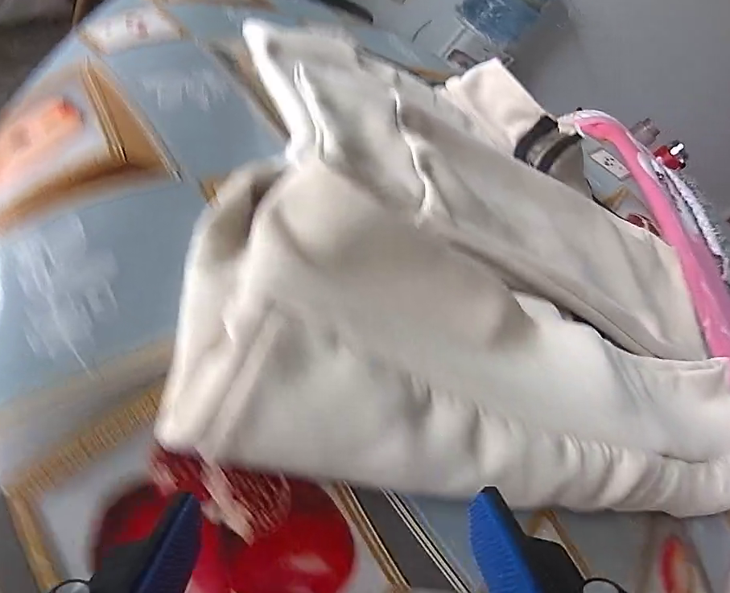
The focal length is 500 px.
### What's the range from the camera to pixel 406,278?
20.4 centimeters.

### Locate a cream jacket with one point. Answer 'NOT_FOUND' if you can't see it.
414,297

